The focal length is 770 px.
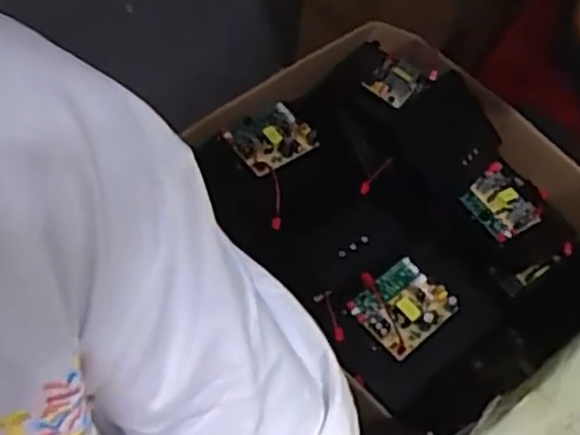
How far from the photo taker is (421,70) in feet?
3.61

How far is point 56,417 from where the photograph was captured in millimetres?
278

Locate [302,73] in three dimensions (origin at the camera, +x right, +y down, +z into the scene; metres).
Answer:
(0.017, -0.205, 1.102)

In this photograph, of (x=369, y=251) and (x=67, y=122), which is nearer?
(x=67, y=122)

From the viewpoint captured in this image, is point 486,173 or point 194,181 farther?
point 486,173

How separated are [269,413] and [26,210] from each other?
142mm

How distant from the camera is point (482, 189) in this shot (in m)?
1.04

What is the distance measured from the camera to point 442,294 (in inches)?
36.02

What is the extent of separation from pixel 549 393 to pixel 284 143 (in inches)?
23.66

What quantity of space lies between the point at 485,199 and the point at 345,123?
215mm

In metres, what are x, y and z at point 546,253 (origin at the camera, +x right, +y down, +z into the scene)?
(0.346, 0.049, 1.037)

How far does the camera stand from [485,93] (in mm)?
1098

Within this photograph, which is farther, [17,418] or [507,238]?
[507,238]

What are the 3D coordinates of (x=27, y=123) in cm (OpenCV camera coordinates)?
(-8.2, -2.9, 24.5)

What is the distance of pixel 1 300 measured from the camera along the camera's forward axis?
254 mm

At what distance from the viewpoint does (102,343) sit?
302 millimetres

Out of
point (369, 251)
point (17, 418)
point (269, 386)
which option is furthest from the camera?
point (369, 251)

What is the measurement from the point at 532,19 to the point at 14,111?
41.55 inches

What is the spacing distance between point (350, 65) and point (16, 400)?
87.9 centimetres

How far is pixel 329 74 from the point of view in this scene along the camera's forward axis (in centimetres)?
107.7

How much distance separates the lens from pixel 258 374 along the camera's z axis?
32.3 centimetres

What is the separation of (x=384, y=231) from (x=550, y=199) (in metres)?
0.26

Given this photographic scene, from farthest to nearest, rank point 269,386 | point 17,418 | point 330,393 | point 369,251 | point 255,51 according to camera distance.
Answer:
point 255,51
point 369,251
point 330,393
point 269,386
point 17,418
